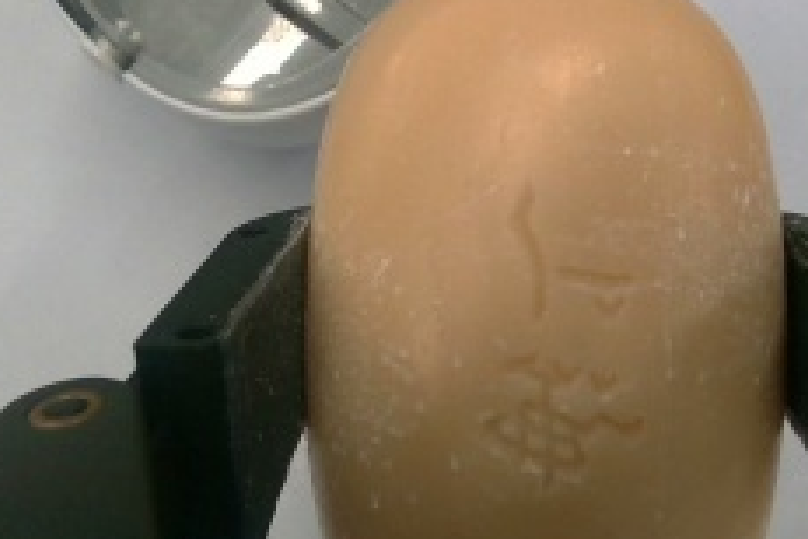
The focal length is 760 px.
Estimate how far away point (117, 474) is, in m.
0.063
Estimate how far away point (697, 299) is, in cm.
7.9
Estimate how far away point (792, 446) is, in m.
0.187
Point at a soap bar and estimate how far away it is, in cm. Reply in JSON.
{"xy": [547, 232], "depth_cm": 7.6}
